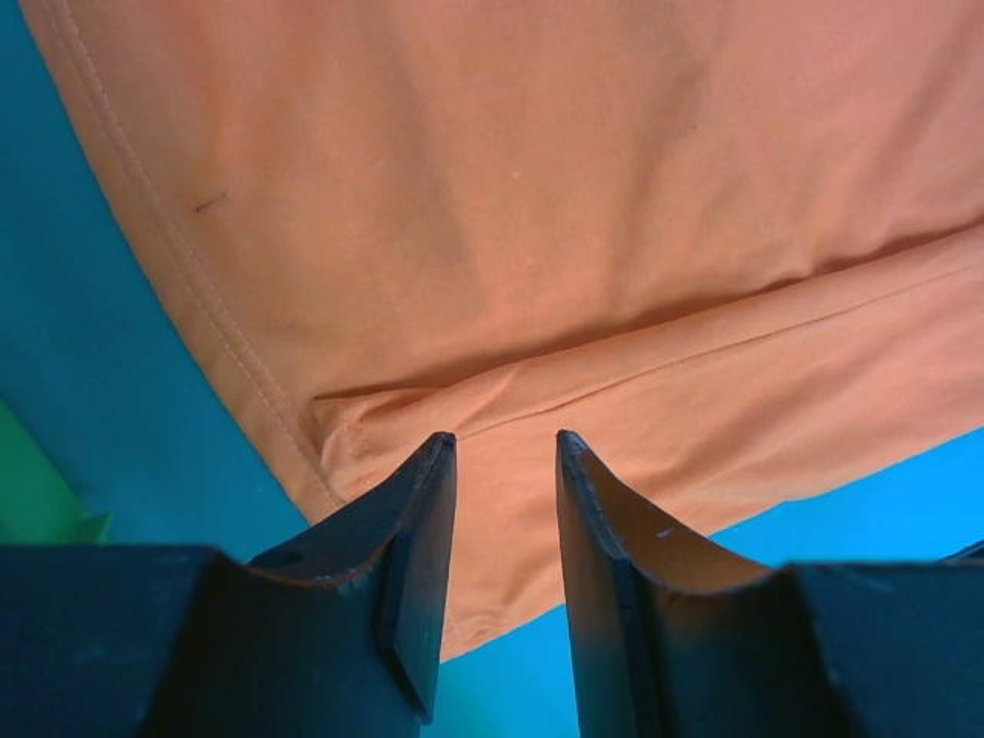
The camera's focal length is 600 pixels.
Approach-axis distance from fingertips to the orange cloth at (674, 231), please.
~8.3 centimetres

My fingers vs the orange cloth: how far apart, left to right?
Right 5.6 centimetres

